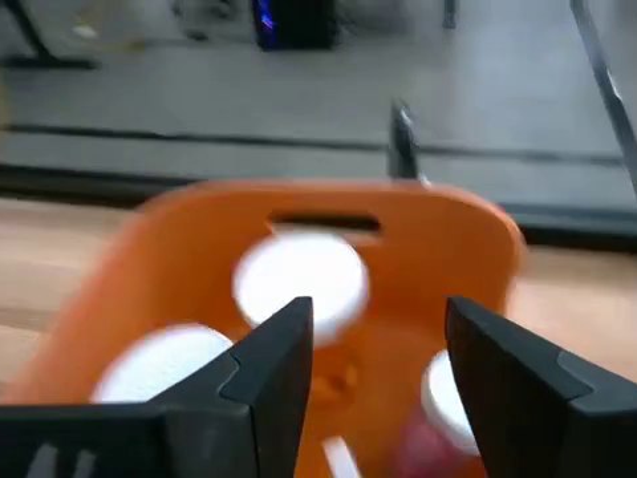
depth of the point at (607, 175)
Roughly is fine. Say it as you would aloud.
Answer: One hundred fifty-one centimetres
nearer the camera? the point at (70, 392) or the point at (593, 310)
Answer: The point at (70, 392)
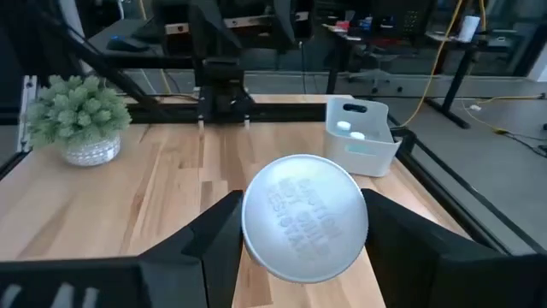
depth of the point at (218, 284)
Roughly is fine. Say it as you would aloud.
Answer: Seven centimetres
nearer the camera? the point at (355, 80) or the point at (327, 28)
Answer: The point at (327, 28)
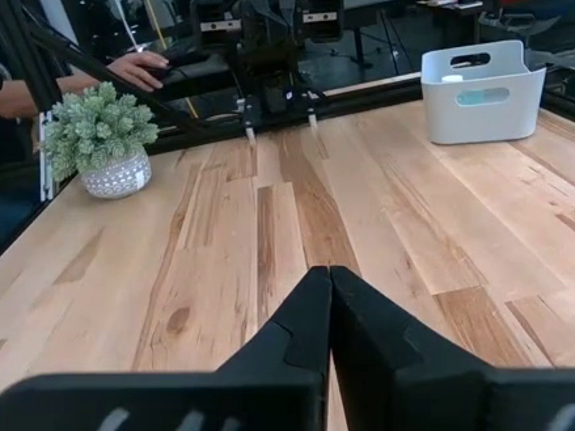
depth of the point at (159, 380)
Roughly is fine. Say it as you would aloud.
Answer: Four centimetres
nearer the camera? the point at (486, 178) or the point at (278, 113)
Answer: The point at (486, 178)
